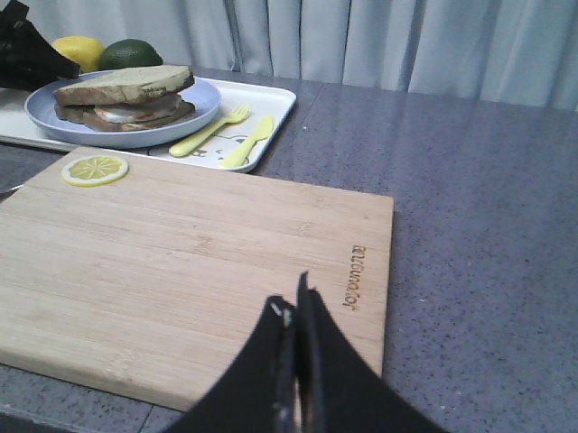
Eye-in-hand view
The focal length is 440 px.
the egg seen at (x=126, y=111) camera range (cm): 49.5
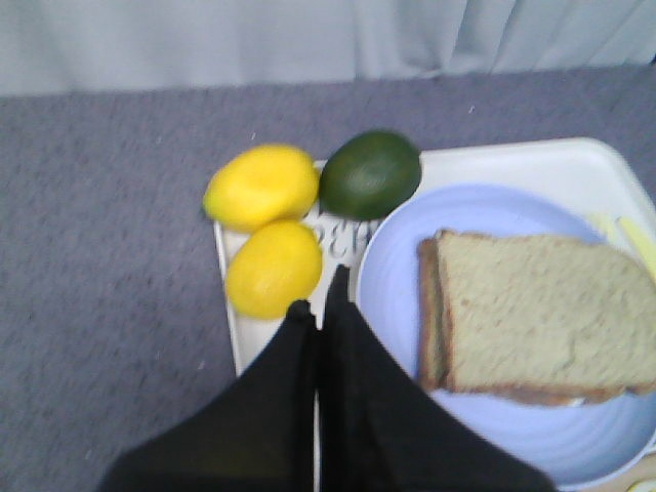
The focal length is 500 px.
the tray seen at (x=574, y=160) camera range (cm): 47.6
